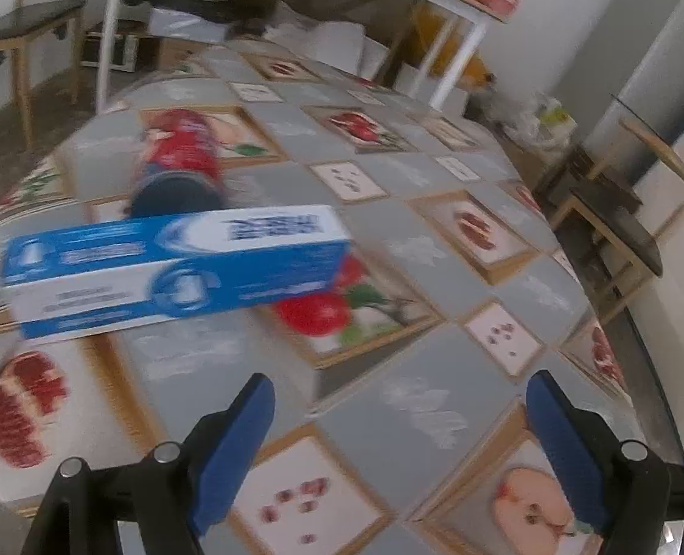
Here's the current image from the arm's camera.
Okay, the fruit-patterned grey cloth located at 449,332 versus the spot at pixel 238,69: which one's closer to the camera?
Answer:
the fruit-patterned grey cloth located at 449,332
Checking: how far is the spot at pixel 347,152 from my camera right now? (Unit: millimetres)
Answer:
405 mm
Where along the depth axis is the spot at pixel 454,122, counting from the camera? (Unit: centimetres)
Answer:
66.2 cm
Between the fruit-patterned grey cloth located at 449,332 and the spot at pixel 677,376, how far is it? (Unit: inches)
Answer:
60.2 in
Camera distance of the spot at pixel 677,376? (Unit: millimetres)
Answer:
1027 mm
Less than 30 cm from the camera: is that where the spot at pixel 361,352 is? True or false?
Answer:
true
